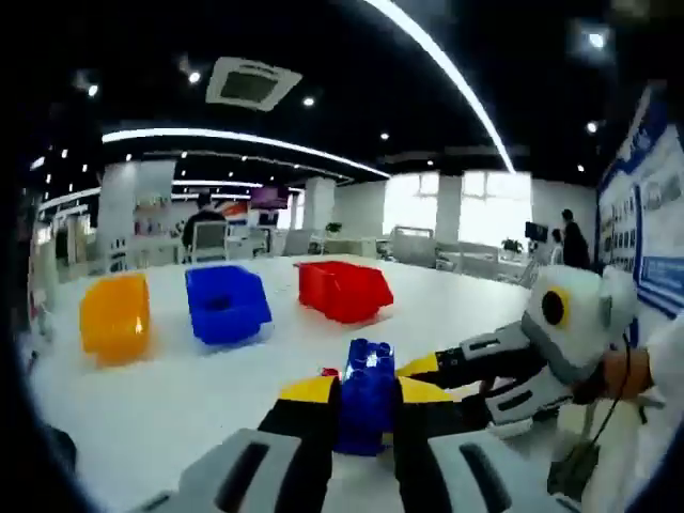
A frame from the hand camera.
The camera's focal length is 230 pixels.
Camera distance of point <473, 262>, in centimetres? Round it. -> It's about 198 cm away.
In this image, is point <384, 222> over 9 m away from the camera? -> No
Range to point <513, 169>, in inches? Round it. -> 129 in.
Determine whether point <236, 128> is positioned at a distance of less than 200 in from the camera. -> Yes
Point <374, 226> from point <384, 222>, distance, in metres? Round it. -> Somewhere around 0.26 m.
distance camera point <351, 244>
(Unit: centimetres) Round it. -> Approximately 444 cm.
